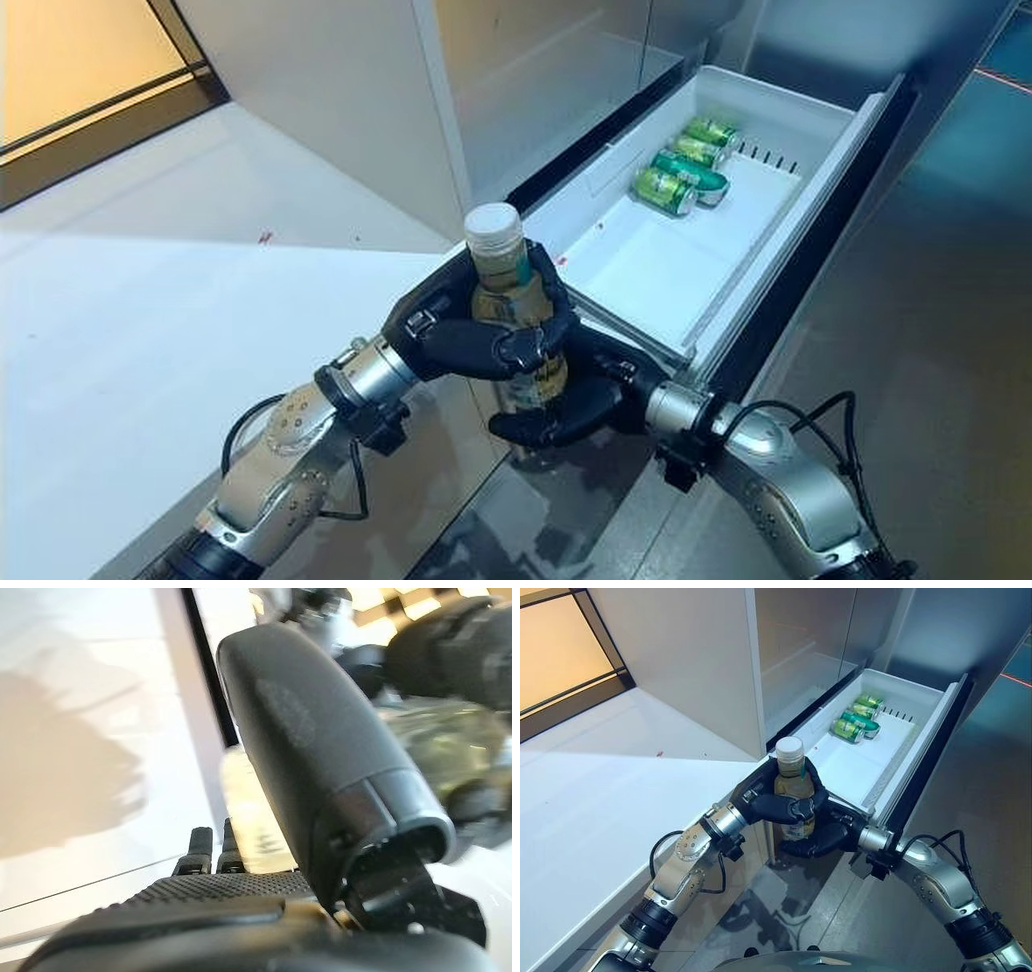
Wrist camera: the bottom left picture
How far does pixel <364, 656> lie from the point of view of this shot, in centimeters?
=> 16.6
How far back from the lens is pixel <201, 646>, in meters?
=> 0.330
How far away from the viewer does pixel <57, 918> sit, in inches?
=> 16.8
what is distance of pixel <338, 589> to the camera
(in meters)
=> 0.157
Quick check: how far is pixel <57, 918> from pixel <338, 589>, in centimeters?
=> 56.3
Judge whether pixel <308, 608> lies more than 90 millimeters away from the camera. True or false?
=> true
